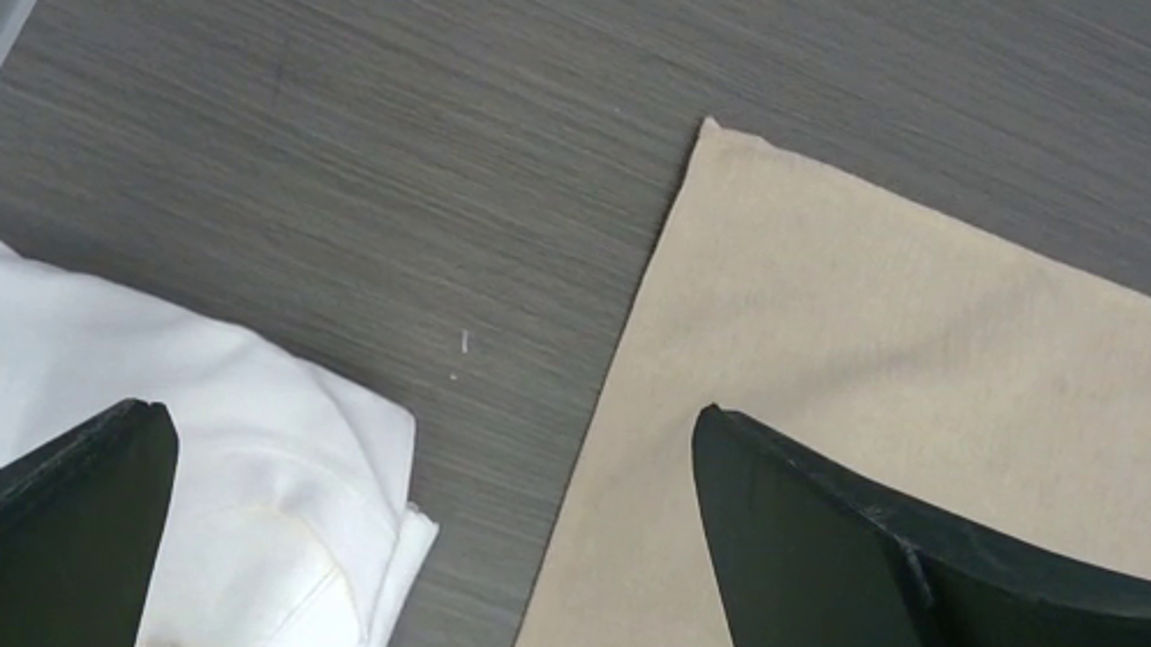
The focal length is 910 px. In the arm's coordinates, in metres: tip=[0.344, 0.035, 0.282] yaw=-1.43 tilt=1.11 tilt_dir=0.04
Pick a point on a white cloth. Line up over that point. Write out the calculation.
White cloth: at (294, 548)
Going straight down, the gripper lands at: (332, 483)
Error right in the picture ~ -0.014 m
Error up in the picture ~ -0.025 m
Picture right, in the arm's axes = (cos(yaw), sin(yaw)) = (cos(-1.43), sin(-1.43)) = (0.140, -0.990)
Picture up, in the arm's axes = (-sin(yaw), cos(yaw)) = (0.990, 0.140)
Move = error right * picture right + error up * picture up = -0.014 * (0.140, -0.990) + (-0.025) * (0.990, 0.140) = (-0.027, 0.010) m
New position = tip + move = (0.344, 0.035) + (-0.027, 0.010) = (0.317, 0.045) m
Distance to move = sqrt((-0.027)**2 + 0.010**2) = 0.029 m
Already lined up (within 0.02 m)? 0.029 >= 0.02, so no
